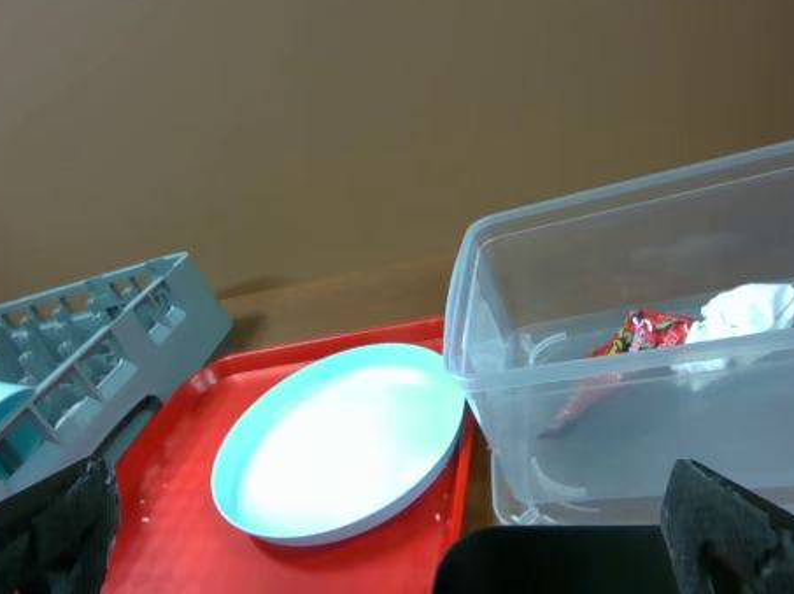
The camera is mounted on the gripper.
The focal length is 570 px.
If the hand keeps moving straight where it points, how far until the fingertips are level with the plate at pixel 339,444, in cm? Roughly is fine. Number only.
24
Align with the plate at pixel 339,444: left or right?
left
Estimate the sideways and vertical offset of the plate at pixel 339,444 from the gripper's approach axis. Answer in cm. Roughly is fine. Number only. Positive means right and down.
-4, 20
